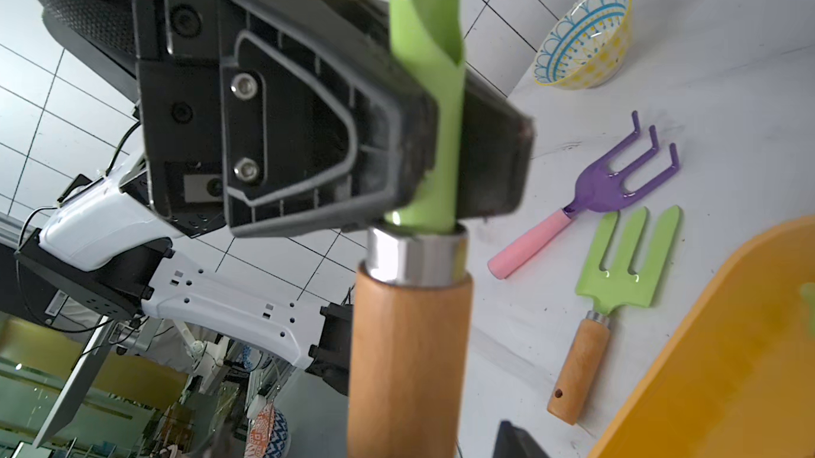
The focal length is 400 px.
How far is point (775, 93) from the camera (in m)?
0.318
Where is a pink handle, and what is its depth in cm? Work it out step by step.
Location: (523, 249)
Edge pixels: (492, 273), (565, 214)
Apparent size = √((565 - 492)² + (273 - 214)²) = 94 px
Actual size ≈ 10.2 cm
Depth = focal length · actual size / apparent size = 400 · 10.2 / 94 = 43.4 cm
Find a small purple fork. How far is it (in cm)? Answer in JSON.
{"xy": [602, 195], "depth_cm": 41.1}
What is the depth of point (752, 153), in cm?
31.1
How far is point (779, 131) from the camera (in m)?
0.302
